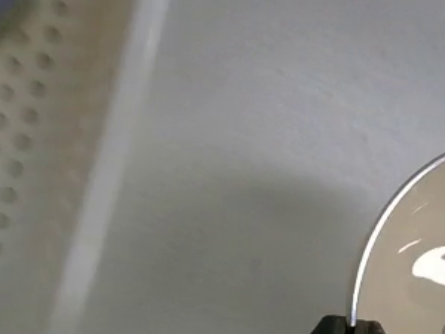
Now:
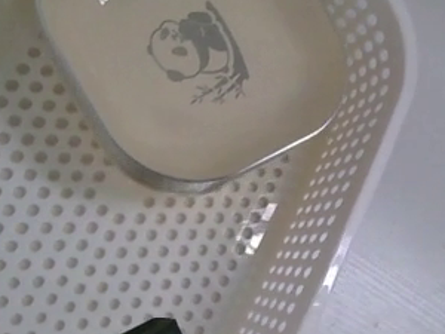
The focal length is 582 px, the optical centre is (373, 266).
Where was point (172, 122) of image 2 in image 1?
out of view
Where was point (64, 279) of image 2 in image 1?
out of view
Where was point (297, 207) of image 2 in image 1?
[81, 117]
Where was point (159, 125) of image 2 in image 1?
out of view
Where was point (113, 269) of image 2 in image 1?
out of view
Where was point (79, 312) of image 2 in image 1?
out of view
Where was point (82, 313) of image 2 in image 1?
out of view
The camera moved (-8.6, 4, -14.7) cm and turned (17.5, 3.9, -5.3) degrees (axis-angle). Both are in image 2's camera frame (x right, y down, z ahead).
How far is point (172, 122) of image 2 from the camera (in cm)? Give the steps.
Match in image 1: out of view, so can't triangulate
Depth by eye ~ 32.2 cm
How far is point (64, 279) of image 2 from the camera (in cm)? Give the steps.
Match in image 1: out of view, so can't triangulate
Depth by eye ~ 33.8 cm
